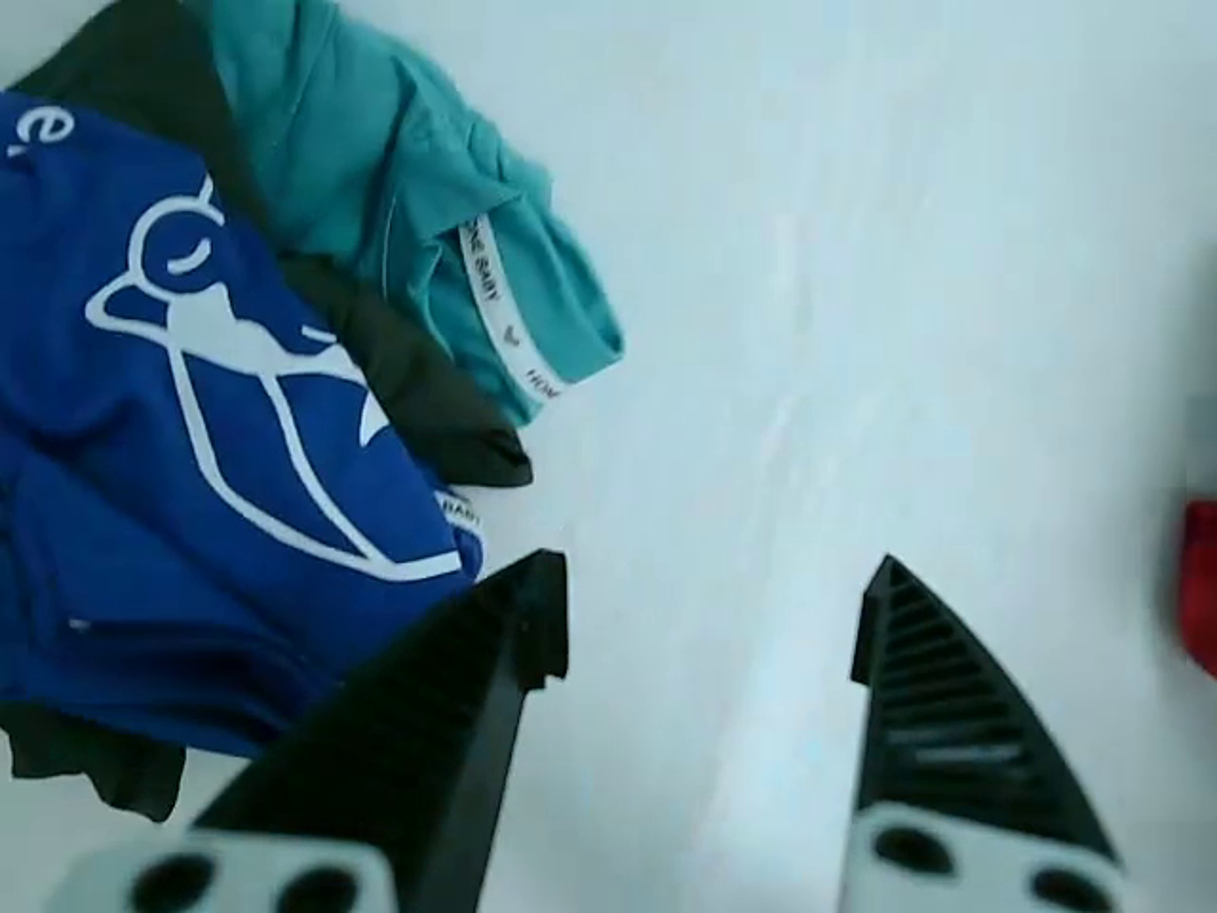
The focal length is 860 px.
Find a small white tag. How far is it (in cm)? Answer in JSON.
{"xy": [504, 324], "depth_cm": 22.4}
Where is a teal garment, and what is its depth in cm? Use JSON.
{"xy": [377, 170], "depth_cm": 22.4}
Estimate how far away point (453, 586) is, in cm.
20.9
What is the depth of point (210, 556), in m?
0.193
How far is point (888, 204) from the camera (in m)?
0.233
